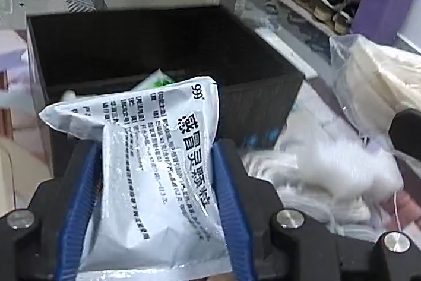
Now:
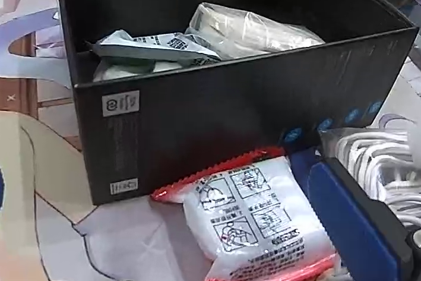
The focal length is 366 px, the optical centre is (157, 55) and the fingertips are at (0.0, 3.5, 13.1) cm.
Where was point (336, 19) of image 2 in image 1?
[246, 66]
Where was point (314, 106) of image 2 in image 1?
[219, 134]
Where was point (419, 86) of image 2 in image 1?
[322, 117]
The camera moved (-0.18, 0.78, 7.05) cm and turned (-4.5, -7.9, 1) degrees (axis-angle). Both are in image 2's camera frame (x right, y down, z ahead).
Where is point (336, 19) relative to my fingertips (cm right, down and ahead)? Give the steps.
Same point in image 1: (246, 66)
Lens distortion: too large to triangulate
Depth by eye ≈ 21.9 cm
Right of the camera ≈ 11.8 cm
Down from the camera ≈ -2.3 cm
Offset = (right, down, depth) - fingertips = (11.8, -2.3, 21.9) - (0.0, 3.5, 13.1) = (11.8, -5.8, 8.8) cm
Is that point where the fingertips would close? no
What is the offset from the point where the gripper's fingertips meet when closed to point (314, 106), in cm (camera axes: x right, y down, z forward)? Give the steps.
Same point in image 1: (219, 134)
Lens distortion: too large to triangulate
Depth by eye ≈ 16.5 cm
Right of the camera ≈ 7.6 cm
Down from the camera ≈ 2.5 cm
Offset = (right, down, depth) - fingertips = (7.6, 2.5, 16.5) - (0.0, 3.5, 13.1) = (7.6, -1.0, 3.4) cm
Is that point where the fingertips would close? no
